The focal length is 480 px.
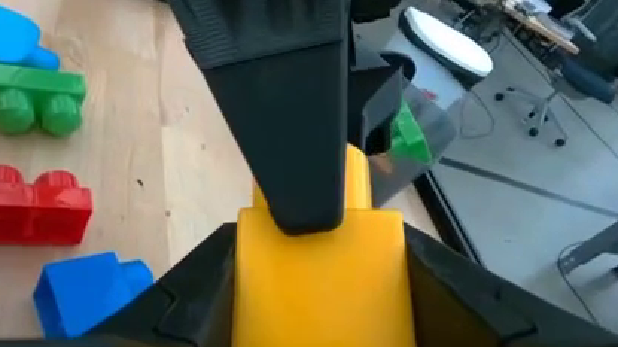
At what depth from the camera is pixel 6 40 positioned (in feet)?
1.029

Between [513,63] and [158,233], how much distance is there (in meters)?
4.661

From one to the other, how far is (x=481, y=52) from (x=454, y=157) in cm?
82.6

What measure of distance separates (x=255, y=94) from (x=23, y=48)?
0.994 feet

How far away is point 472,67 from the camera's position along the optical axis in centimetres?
200.7

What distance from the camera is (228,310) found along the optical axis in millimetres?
78

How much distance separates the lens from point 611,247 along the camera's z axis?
8.387ft

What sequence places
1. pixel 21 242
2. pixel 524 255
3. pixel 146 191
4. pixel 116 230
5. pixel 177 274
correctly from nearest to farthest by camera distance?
pixel 177 274
pixel 21 242
pixel 116 230
pixel 146 191
pixel 524 255

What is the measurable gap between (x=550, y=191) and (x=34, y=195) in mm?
3520

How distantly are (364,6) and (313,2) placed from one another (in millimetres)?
74

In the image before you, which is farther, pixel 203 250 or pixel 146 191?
pixel 146 191

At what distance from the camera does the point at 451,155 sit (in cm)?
287.2

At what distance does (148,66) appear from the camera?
437mm

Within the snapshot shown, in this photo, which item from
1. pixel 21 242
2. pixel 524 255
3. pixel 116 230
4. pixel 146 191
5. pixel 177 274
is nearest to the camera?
pixel 177 274

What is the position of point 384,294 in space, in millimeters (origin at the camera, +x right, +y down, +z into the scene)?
(13, 21, 86)

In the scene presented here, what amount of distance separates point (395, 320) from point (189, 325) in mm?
39

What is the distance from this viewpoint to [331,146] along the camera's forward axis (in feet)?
0.295

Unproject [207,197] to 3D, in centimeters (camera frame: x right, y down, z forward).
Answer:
(-8.0, 1.8, 37.1)

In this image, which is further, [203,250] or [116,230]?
[116,230]

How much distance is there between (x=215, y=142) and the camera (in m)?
0.420

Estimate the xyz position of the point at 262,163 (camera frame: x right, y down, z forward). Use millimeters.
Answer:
(-9, -2, 90)

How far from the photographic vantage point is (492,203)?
273.6 centimetres
